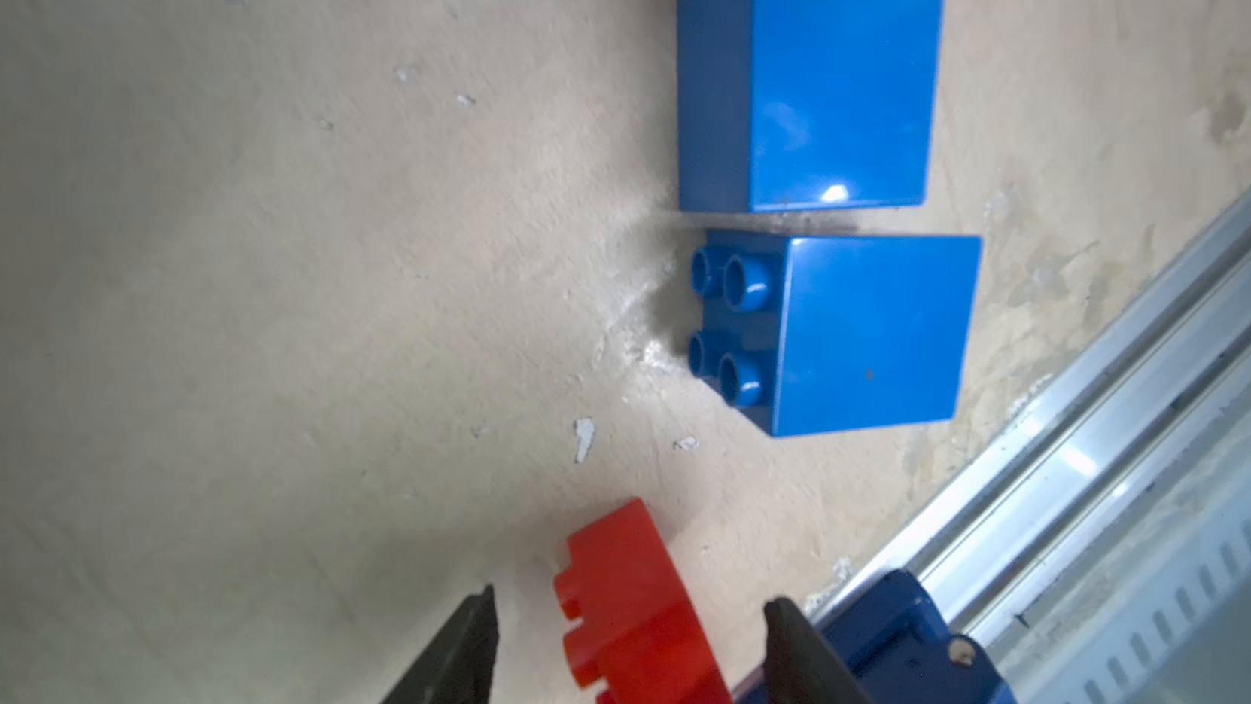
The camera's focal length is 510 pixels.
Q1. Does hugging the right side of the frame give more or less clearance from the blue brick at (830, 340) than hugging the left side?
A1. less

Q2. With the camera held level facing north, which way from centre lies the blue brick at (830, 340), east or west?
A2. east

